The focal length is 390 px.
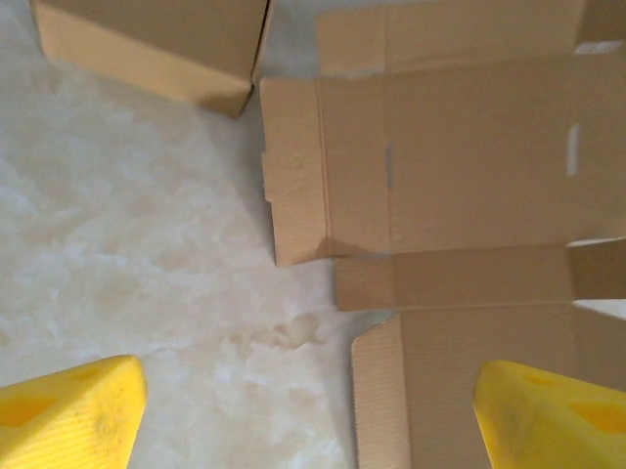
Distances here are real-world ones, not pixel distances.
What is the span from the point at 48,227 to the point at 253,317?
0.512ft

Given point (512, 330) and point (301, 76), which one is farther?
point (301, 76)

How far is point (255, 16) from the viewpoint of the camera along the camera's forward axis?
0.999 feet

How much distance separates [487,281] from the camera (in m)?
0.324

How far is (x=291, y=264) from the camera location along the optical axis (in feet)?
1.058

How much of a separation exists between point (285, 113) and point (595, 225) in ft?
0.872

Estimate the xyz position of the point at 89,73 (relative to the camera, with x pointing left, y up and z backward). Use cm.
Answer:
(16.6, 12.6, -29.2)

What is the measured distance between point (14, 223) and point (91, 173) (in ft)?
0.191

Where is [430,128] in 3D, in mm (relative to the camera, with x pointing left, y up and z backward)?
(-101, 88, -310)

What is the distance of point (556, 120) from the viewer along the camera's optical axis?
0.299m

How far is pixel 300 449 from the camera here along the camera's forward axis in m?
0.290

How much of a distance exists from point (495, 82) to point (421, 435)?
11.75 inches

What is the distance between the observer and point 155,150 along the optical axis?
0.981ft

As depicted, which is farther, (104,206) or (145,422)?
(104,206)

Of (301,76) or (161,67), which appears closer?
(161,67)

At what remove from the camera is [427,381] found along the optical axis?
33.7 centimetres

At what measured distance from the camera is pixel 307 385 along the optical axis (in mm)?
304
